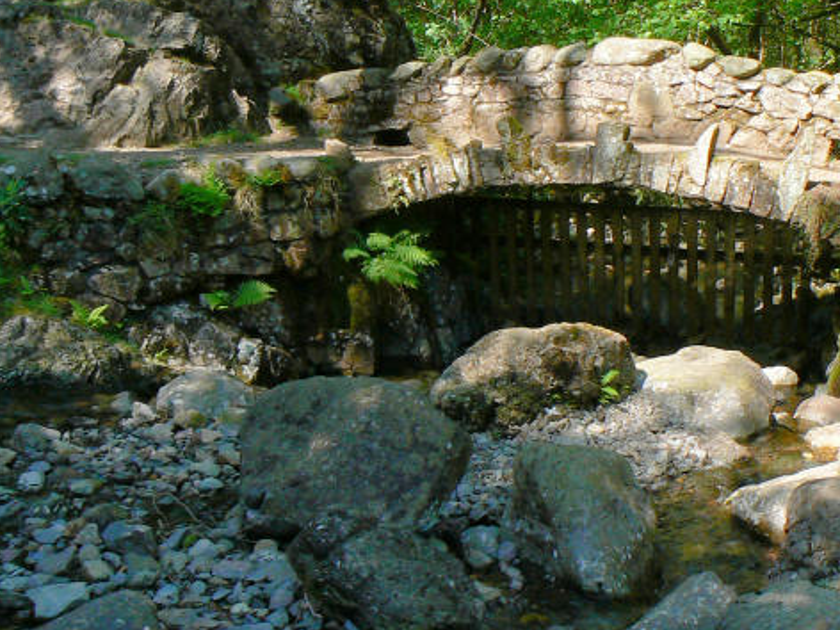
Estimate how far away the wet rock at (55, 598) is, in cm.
449.6
